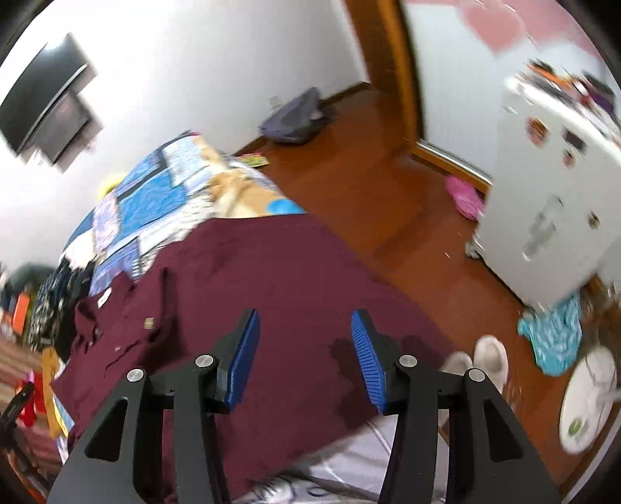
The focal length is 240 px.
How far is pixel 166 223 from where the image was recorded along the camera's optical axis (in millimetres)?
475

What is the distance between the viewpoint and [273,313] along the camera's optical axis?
0.663 feet

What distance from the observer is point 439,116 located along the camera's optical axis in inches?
28.73

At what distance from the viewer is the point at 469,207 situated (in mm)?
747

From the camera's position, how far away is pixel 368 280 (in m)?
0.22

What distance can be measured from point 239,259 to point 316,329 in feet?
0.37

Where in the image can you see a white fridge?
[551,202]

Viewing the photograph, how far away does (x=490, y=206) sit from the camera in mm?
473

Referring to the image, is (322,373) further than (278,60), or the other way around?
(278,60)

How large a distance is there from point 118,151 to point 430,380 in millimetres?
1700

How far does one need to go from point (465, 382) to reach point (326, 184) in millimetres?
1131

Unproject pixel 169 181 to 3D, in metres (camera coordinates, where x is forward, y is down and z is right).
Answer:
(0.617, -0.230, -0.402)

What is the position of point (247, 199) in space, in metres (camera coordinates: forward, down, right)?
(0.377, -0.095, -0.091)

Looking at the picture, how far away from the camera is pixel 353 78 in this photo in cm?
159.0

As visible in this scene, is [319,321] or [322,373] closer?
[322,373]

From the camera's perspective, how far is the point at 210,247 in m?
0.26

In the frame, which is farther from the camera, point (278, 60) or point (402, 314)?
point (278, 60)

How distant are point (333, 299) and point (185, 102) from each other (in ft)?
5.11
